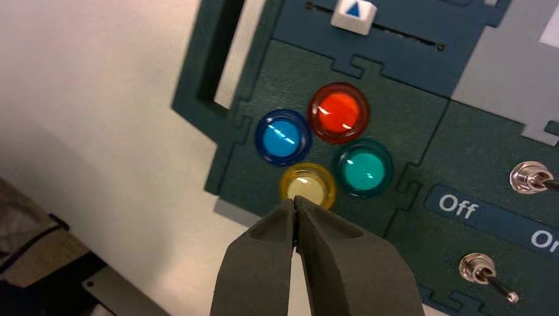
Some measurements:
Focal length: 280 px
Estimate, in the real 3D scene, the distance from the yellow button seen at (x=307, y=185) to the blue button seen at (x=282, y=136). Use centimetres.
That's roughly 3.0 cm.
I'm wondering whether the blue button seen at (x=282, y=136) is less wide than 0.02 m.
Nope
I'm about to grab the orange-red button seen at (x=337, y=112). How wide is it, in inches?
Around 1.3 in, I'd say.
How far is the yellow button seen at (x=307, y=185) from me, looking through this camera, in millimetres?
Looks like 156 mm.
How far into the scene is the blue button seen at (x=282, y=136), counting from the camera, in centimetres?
Estimated at 15.4 cm.
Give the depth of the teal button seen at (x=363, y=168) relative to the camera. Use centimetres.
Somewhere near 14.7 cm.
